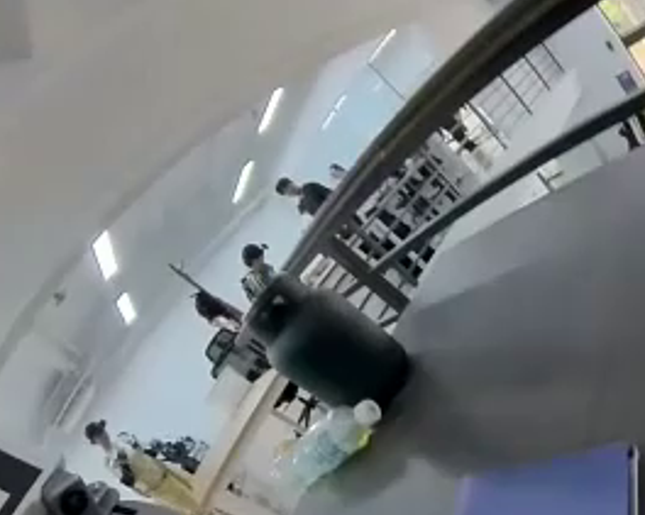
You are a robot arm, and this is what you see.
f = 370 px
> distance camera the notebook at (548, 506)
15.2 cm
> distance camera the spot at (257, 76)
314.7 cm
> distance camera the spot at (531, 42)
50.1 cm
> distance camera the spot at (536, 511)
15.7 cm
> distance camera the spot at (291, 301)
48.5 cm
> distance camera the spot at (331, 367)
46.5 cm
